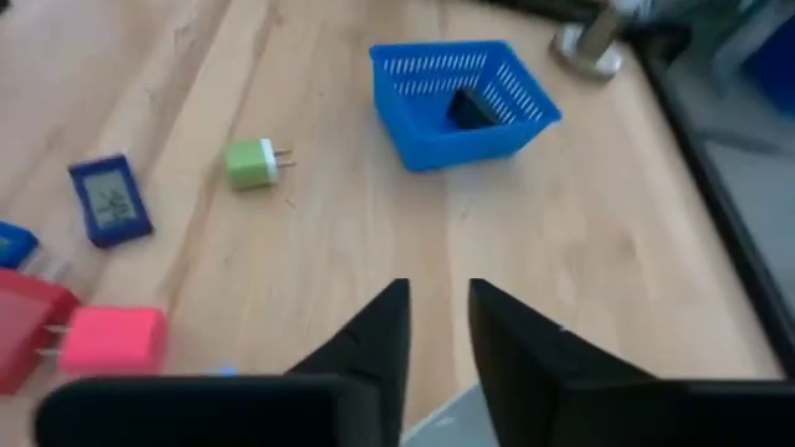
With the gripper as reference, the pink block located at <114, 340> sits to the left.
With the gripper as reference, the red block located at <40, 303> sits to the left.
The forward offset of the pink block located at <114, 340> from the gripper's fingertips along the approach axis is 76 mm.
